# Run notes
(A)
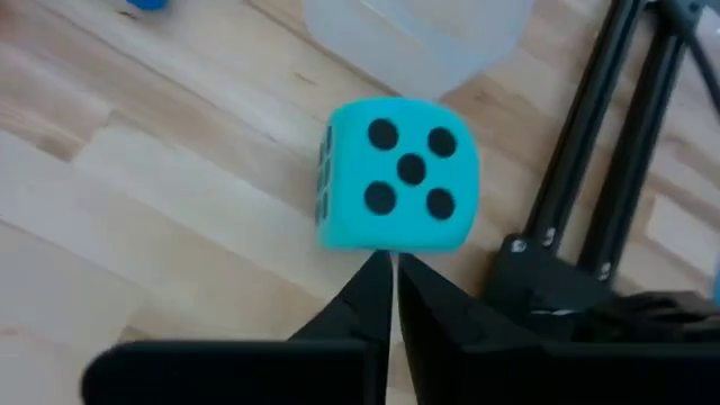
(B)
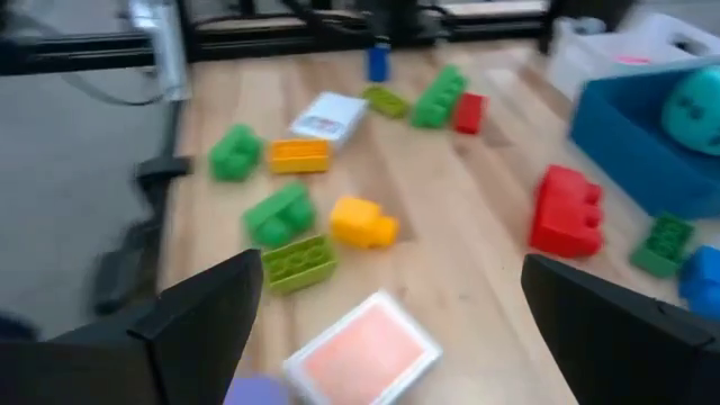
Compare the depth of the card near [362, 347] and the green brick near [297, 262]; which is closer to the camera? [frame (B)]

the card

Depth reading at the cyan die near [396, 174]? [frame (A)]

~0.185 m

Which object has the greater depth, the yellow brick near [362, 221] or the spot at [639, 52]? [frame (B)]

the spot at [639, 52]

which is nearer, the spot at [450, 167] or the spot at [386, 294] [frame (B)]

the spot at [386, 294]

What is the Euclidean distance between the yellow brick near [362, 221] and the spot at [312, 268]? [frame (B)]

~0.060 m

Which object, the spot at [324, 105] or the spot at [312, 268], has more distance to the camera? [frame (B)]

the spot at [324, 105]

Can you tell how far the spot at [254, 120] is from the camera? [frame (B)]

~0.474 m

